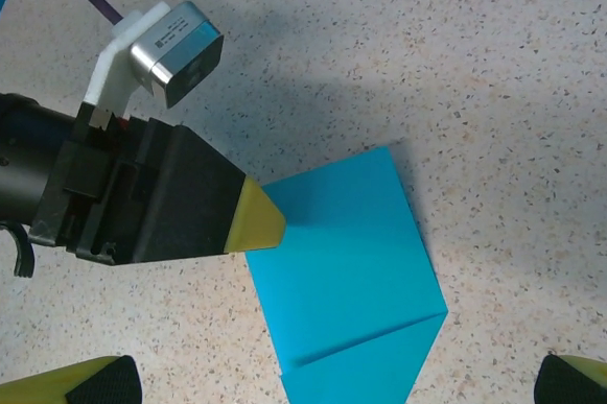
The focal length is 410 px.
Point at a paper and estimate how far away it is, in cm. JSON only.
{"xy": [348, 291], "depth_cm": 24.7}
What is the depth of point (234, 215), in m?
0.177
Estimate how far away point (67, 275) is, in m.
0.357
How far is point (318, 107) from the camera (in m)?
0.288
